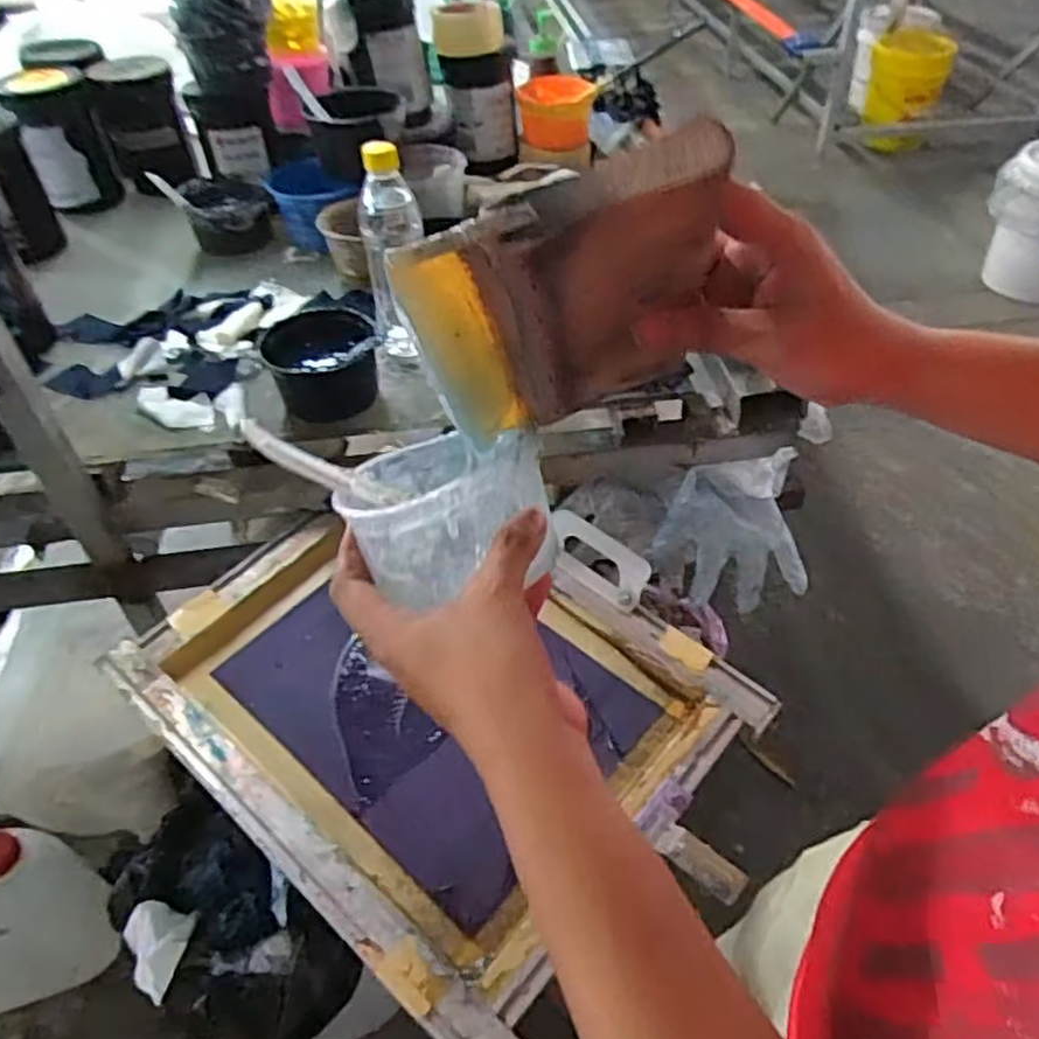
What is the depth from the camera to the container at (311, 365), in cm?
79.6
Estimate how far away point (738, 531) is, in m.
0.830
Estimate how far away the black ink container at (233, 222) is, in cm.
102.6
